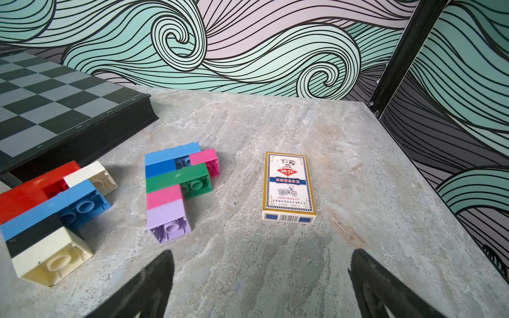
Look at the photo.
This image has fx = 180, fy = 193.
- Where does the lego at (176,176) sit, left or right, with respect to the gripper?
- Confirmed: left.
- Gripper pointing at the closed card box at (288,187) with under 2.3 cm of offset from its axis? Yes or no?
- No.
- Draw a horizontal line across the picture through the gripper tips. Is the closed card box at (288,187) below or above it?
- The closed card box at (288,187) appears above the gripper tips in the picture.
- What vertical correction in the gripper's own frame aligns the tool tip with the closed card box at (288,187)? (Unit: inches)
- It's 1.4 in down in the gripper's frame.
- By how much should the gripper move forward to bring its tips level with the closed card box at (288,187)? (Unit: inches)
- Looks like 4.3 in.
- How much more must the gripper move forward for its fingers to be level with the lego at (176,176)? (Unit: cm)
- About 10.1 cm along the axis.
